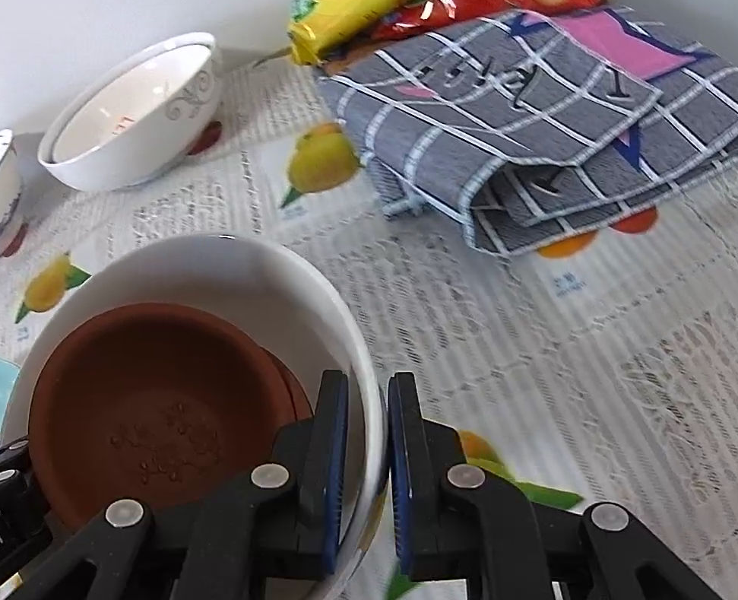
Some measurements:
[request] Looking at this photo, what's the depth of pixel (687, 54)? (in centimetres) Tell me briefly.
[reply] About 23.7 cm.
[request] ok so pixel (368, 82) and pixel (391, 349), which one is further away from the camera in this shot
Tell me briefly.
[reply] Pixel (368, 82) lies farther out.
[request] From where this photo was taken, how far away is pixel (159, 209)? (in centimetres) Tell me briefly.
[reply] Pixel (159, 209) sits about 33.7 cm away.
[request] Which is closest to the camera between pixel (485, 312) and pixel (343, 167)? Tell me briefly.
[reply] Pixel (485, 312) is the nearer one.
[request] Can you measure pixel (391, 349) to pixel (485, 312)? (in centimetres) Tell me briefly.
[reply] Approximately 4.9 cm.
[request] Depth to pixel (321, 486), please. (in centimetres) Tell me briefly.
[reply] About 7.9 cm from the camera.
